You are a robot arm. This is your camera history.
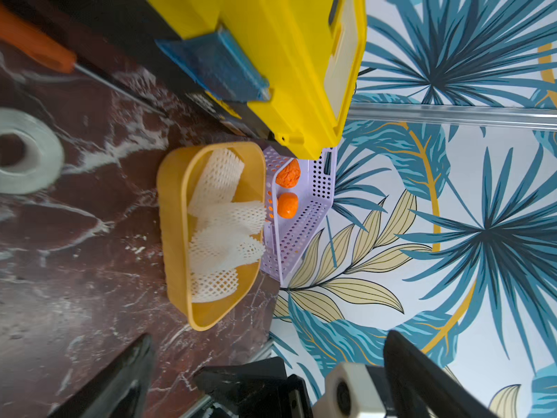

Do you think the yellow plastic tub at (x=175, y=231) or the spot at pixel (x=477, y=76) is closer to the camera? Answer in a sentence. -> The yellow plastic tub at (x=175, y=231) is nearer the lens.
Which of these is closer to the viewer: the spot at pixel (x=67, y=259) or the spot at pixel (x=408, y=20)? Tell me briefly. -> Closer: the spot at pixel (x=67, y=259)
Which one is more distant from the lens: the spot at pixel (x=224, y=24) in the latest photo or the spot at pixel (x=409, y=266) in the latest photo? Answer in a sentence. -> The spot at pixel (x=409, y=266) in the latest photo is further away.
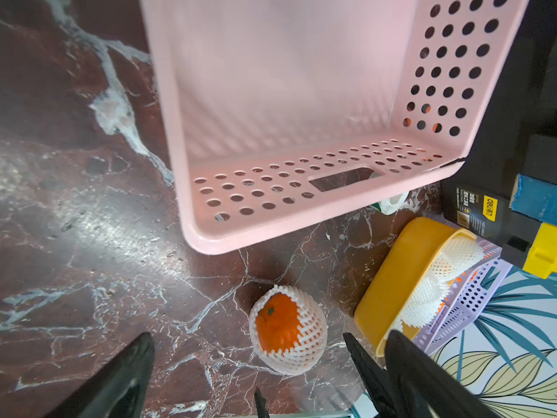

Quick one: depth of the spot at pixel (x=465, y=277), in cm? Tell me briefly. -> Roughly 44.8cm from the viewpoint.
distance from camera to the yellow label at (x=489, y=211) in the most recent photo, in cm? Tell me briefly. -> Approximately 36.2cm.
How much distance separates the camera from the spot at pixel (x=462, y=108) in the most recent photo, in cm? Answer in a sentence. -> Its depth is about 21.5cm.
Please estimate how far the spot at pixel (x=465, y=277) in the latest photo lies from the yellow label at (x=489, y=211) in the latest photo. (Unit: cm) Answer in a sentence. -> It comes to 14.6cm.
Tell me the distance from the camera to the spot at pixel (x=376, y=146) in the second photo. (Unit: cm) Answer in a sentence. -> The spot at pixel (x=376, y=146) in the second photo sits about 24.2cm away.
